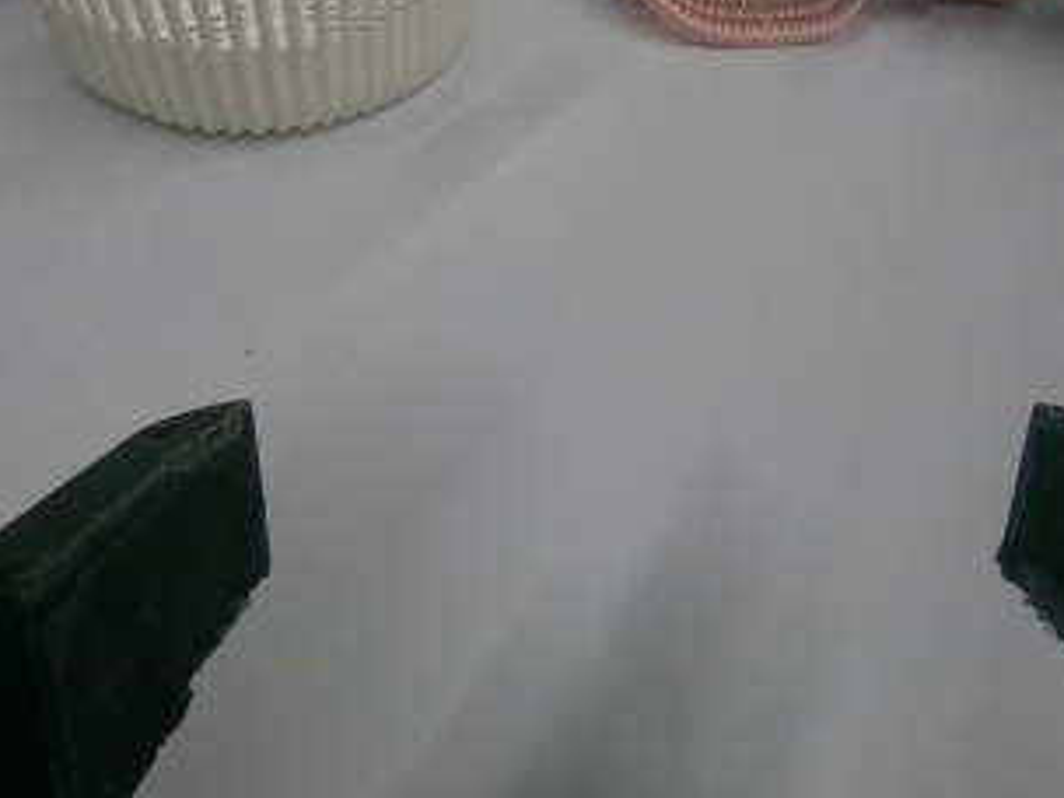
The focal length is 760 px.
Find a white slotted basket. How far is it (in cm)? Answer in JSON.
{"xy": [225, 43], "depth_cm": 21.4}
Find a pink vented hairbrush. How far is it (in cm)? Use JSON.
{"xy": [729, 1], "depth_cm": 33.1}
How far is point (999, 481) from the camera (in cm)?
19.8
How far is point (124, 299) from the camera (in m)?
0.20
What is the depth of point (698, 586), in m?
0.17
